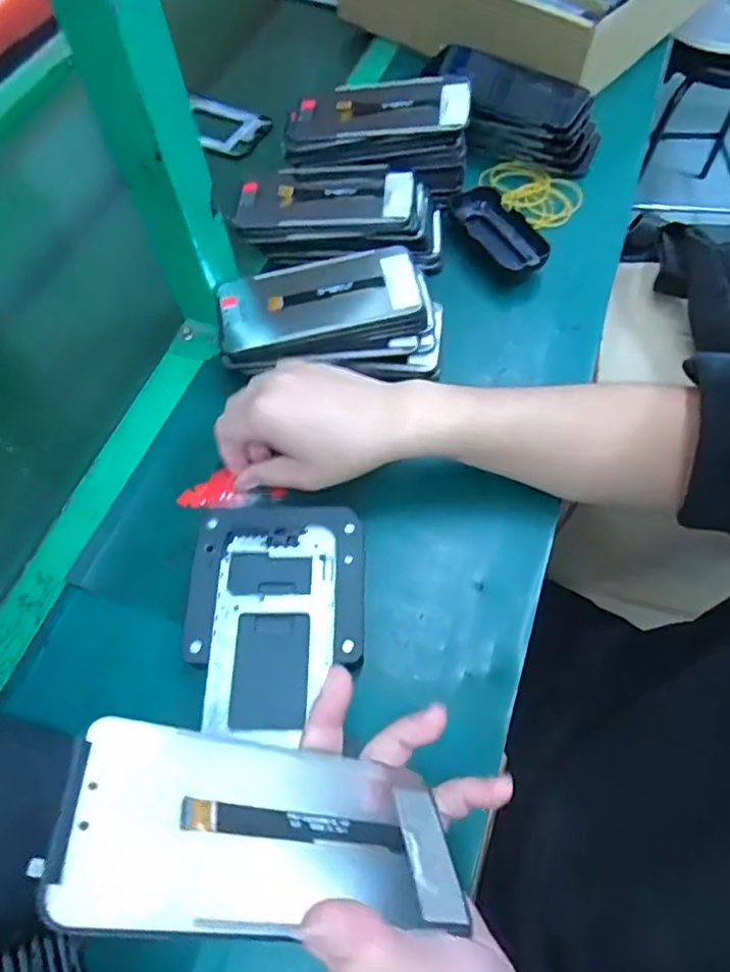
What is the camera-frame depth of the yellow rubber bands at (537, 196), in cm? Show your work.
Edges: (479, 175), (575, 213)
True size across the view ~ 10.3 cm
Size in pixels = sqrt((575 - 479)**2 + (213 - 175)**2) = 103 px
Focal length ~ 580 px
Depth = focal length * true size / size in pixels = 580 * 10.3 / 103 = 58.0 cm
